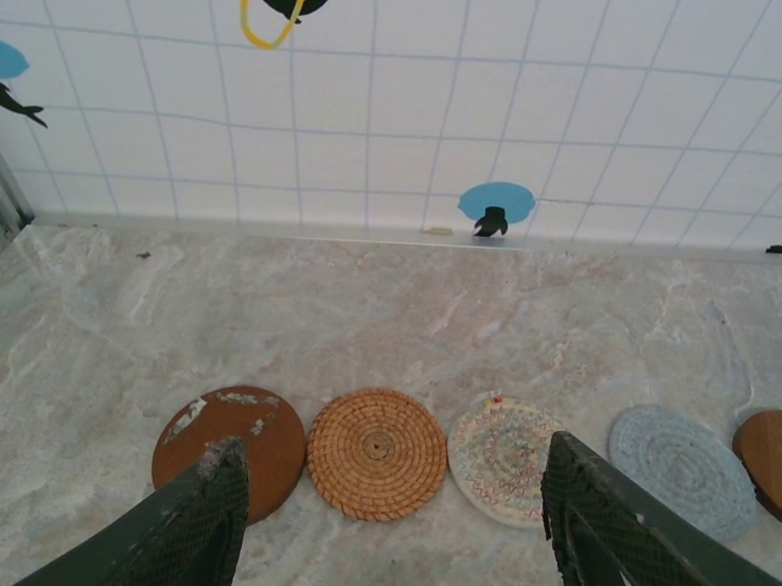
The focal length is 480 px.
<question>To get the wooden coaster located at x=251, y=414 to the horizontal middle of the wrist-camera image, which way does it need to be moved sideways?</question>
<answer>right</answer>
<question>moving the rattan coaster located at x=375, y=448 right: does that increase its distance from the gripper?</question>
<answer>no</answer>
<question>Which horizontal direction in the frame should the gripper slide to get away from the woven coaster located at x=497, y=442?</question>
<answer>left</answer>
